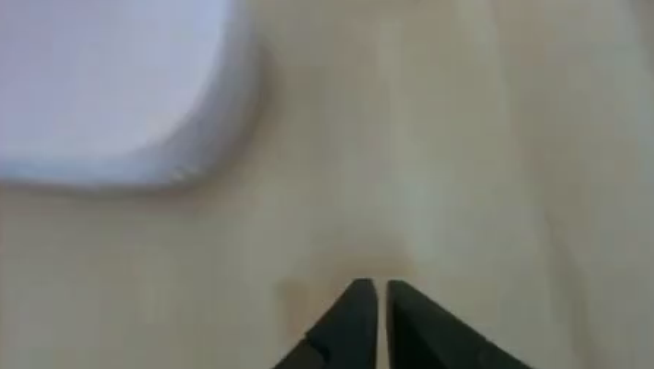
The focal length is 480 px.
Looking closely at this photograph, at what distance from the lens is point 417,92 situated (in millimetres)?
163

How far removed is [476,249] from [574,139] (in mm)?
50

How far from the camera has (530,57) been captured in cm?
16.3

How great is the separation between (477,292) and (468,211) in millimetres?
26

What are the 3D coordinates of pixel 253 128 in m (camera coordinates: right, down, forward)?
(-0.025, -0.019, 0.165)

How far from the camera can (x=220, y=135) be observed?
15.1 cm

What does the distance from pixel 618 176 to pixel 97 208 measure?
17.4 centimetres

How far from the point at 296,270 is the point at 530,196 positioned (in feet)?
0.263

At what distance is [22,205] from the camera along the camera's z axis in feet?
0.542

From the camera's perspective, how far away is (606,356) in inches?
5.55

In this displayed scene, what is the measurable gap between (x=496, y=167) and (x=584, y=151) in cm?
3.0

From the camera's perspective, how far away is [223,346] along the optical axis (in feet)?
0.493

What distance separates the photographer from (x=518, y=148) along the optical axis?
0.157 m

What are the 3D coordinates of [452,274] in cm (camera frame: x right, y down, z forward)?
(4.0, 2.9, 15.0)

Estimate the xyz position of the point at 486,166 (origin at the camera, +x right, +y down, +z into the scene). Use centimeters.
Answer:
(5.3, -0.6, 15.6)

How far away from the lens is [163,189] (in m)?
0.163

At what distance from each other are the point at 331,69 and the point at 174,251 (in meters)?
0.082

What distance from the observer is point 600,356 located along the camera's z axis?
14.1 centimetres
